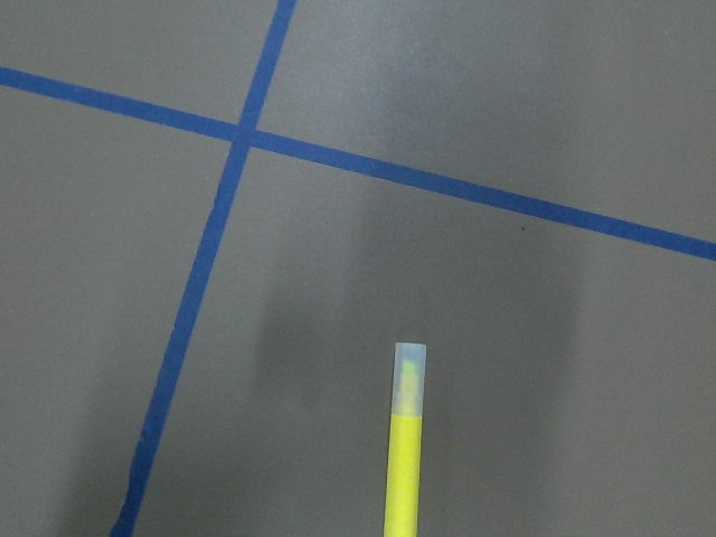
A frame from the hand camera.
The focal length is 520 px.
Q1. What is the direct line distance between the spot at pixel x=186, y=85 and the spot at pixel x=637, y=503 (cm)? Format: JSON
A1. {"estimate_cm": 31.0}

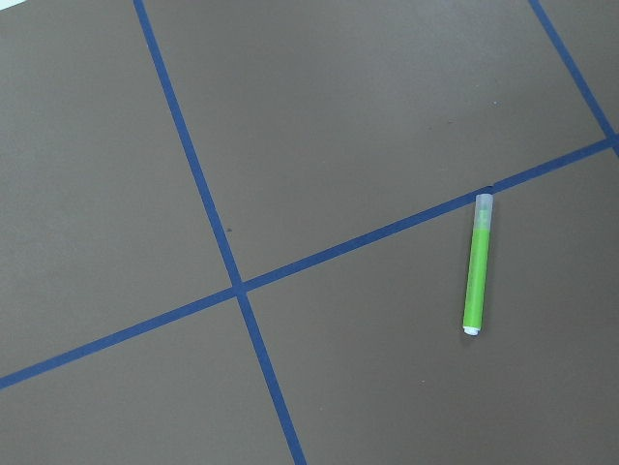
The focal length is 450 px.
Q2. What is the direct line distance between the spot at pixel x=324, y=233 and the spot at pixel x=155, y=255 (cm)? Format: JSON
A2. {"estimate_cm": 17.1}

